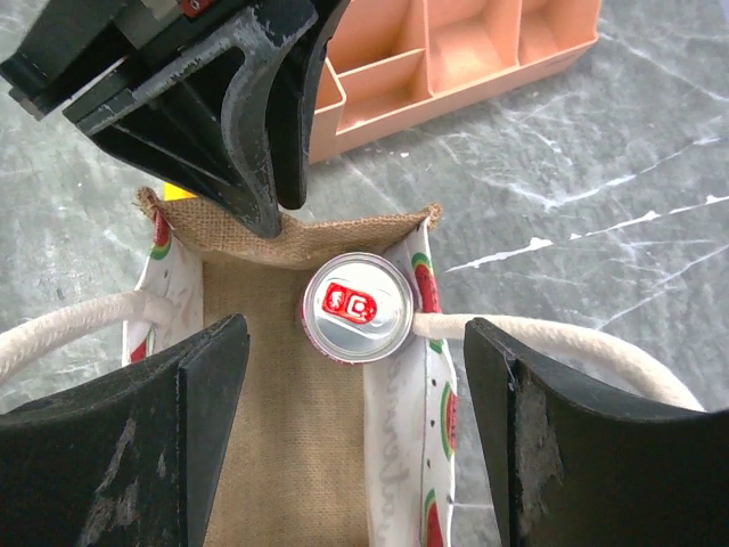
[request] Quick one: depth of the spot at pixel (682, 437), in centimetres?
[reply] Depth: 4.6 centimetres.
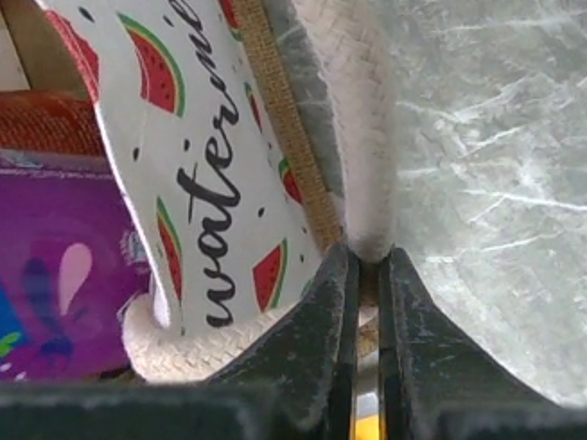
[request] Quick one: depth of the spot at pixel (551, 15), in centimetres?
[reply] Depth: 24.6 centimetres.
